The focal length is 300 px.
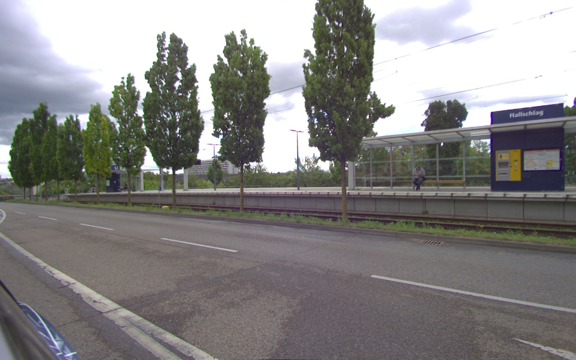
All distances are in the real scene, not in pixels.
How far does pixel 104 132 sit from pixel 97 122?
3.35 feet

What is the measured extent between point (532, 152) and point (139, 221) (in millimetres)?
16789

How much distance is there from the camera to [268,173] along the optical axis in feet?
139

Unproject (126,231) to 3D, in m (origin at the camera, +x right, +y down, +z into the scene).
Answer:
(-5.11, 1.64, 9.72)

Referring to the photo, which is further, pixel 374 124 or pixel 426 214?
pixel 426 214

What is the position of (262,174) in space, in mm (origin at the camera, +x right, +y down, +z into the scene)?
(-2841, -577, 41129)

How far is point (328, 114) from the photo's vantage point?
9779mm

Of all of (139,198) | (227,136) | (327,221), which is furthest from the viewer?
(139,198)

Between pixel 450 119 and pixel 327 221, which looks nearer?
pixel 327 221

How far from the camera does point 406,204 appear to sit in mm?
14472

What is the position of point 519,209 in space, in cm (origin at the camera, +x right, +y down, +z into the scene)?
(934, 116, 1185)

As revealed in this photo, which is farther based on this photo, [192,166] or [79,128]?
[79,128]

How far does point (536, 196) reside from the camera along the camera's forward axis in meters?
11.0

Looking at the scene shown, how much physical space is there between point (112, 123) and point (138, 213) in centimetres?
817

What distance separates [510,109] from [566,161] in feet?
9.59

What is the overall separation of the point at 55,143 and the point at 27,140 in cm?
1744

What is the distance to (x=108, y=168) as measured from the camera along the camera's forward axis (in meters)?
24.9

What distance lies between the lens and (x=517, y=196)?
1137cm

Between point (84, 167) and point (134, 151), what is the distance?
11.3m

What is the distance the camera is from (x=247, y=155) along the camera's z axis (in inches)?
507

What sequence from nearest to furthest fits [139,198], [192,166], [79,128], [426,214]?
[426,214], [192,166], [79,128], [139,198]

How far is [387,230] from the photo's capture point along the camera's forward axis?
8.10 meters

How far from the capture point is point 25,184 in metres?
41.4
